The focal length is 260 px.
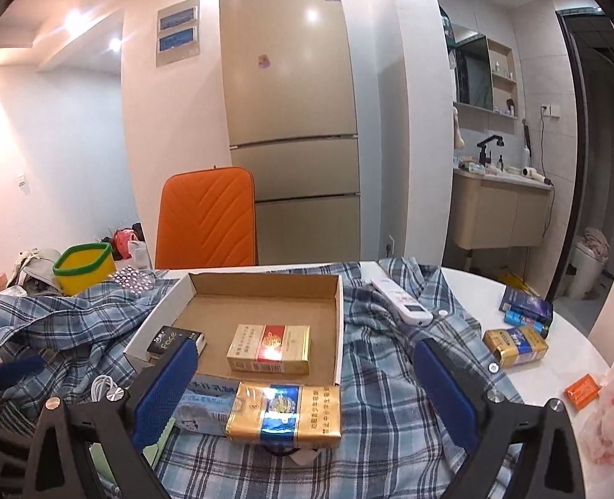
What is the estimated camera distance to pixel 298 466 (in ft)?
0.52

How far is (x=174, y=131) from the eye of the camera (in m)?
1.40

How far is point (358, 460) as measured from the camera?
6.27 inches

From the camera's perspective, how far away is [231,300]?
0.38 m

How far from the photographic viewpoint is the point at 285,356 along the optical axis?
253 millimetres

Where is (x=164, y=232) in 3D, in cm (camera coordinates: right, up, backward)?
(-44.2, 5.7, -72.1)

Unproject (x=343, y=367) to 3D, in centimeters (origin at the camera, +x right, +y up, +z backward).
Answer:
(4.0, -12.5, -25.7)

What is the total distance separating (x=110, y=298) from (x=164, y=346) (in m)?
0.18

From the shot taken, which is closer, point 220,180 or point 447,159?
point 220,180

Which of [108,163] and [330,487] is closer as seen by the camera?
[330,487]

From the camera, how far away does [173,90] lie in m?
1.29

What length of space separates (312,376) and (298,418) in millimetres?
90

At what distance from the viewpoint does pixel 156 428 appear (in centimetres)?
5.9

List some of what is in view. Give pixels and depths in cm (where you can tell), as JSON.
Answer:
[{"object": "open cardboard box", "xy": [261, 306], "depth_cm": 36.6}, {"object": "red-and-cream pack", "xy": [267, 347], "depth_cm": 26.5}, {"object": "white remote", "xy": [402, 301], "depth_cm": 31.8}, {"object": "gold-and-blue pack", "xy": [284, 413], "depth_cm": 16.9}, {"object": "blue plaid shirt", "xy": [389, 355], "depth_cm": 26.4}, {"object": "orange packet", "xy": [582, 390]}]

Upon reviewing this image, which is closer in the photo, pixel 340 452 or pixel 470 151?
pixel 340 452

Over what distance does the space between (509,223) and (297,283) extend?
4.754ft

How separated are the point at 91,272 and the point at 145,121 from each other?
151.1 centimetres

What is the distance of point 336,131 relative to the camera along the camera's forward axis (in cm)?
96.9
